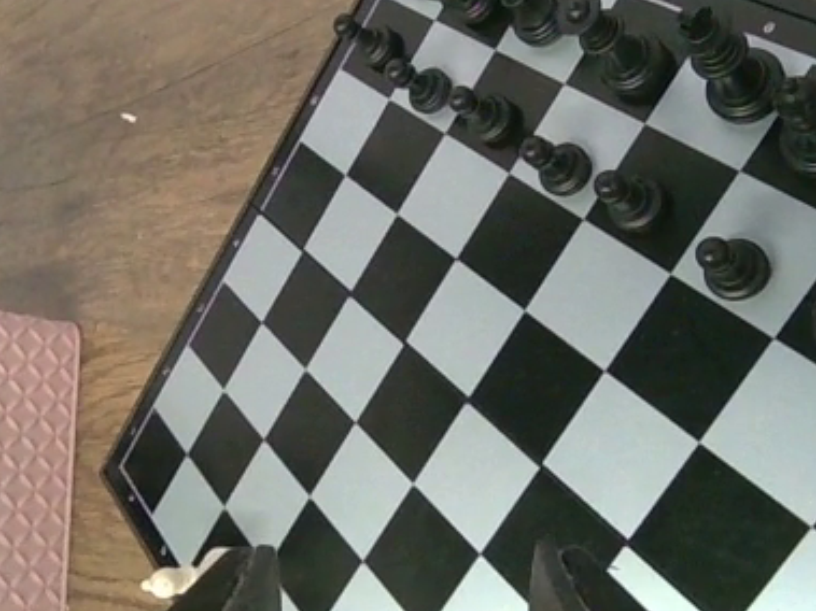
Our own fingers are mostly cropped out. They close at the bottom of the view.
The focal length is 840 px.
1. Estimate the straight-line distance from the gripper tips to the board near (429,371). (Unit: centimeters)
17.3
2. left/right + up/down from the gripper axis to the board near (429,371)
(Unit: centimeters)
0.9 to the right, 6.4 down
